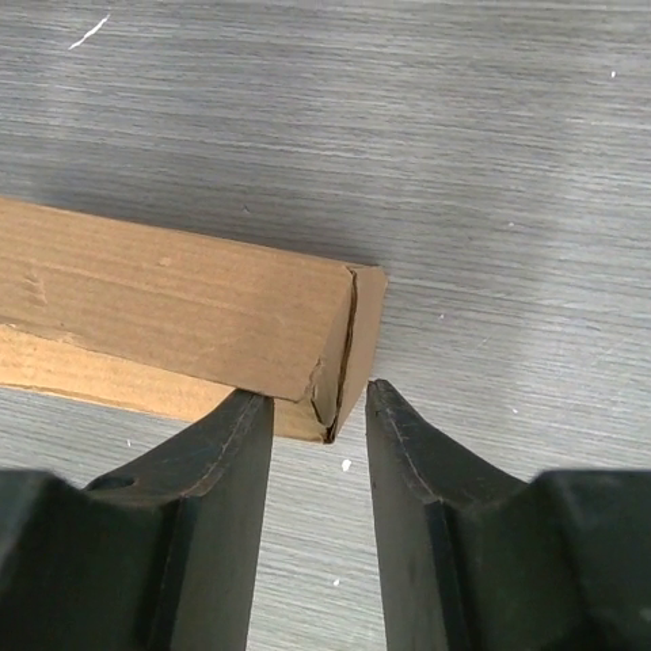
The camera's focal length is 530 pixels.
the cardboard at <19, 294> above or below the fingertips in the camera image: above
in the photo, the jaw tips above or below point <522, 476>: above
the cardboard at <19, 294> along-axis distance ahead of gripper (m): 0.017
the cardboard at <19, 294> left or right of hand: left
